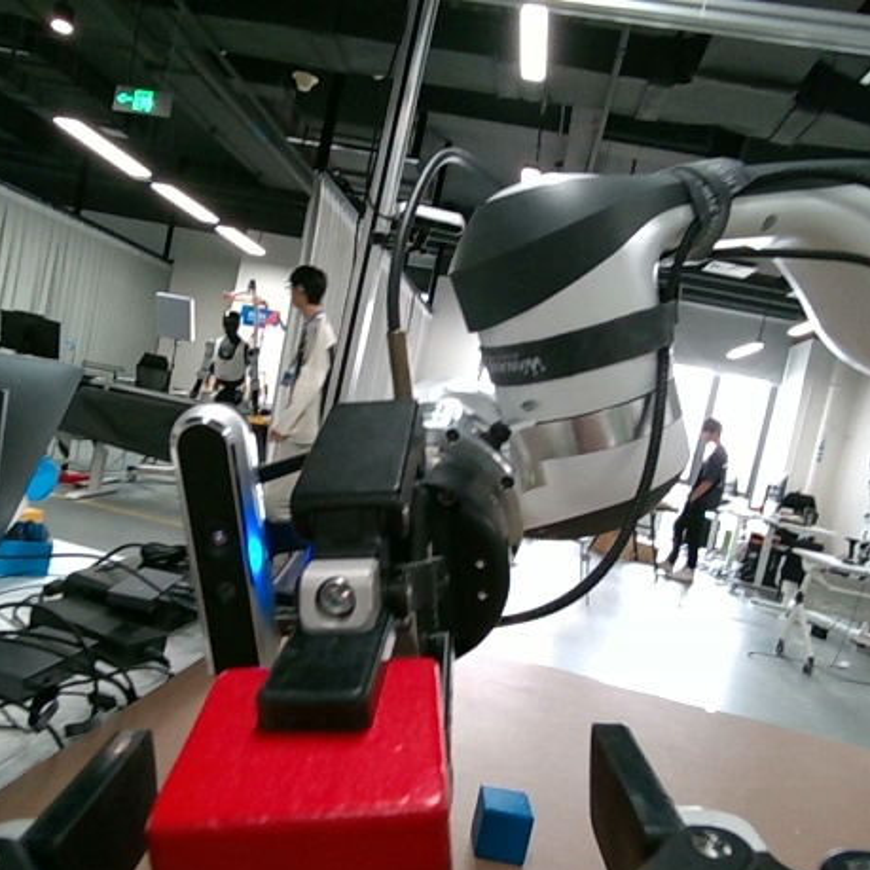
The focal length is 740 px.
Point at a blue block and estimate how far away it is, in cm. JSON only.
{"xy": [503, 819], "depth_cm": 70.7}
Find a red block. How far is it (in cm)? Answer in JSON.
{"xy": [268, 819], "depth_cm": 12.0}
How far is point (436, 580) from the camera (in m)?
0.290
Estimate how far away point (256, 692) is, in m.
0.144
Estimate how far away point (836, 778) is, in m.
1.133
